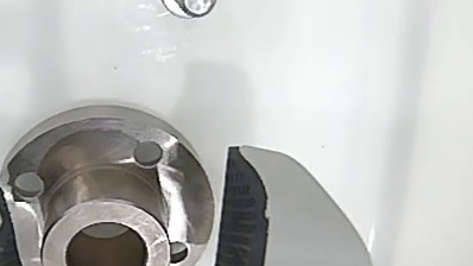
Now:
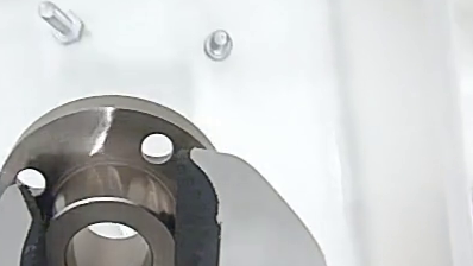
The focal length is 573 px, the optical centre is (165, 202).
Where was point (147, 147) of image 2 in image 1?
moved
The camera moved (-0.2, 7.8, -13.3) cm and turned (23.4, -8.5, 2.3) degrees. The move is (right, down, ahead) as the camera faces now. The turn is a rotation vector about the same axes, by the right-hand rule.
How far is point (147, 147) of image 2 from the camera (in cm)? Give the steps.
Same point in image 1: it moved, so can't triangulate
Depth by eye: about 13.2 cm
